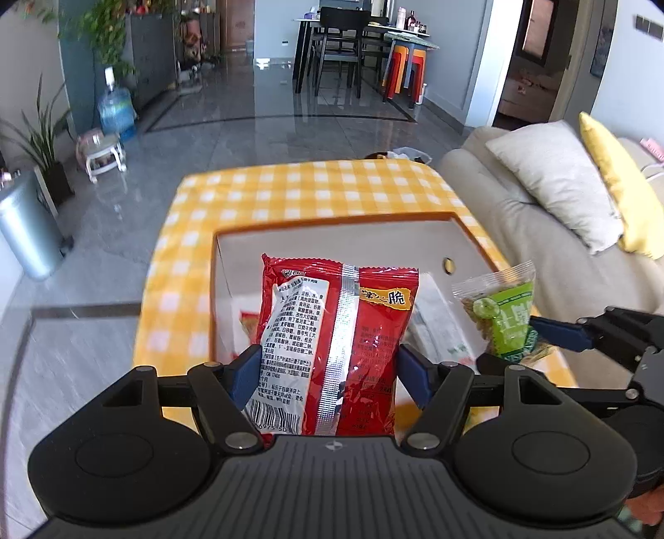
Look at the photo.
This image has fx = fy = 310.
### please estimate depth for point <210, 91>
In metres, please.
2.533 metres

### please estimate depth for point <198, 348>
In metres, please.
0.336 metres

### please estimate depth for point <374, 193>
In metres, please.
0.585 metres

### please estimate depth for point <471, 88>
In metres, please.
1.824 metres

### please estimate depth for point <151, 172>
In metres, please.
1.378 metres

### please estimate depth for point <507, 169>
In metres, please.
0.718 metres

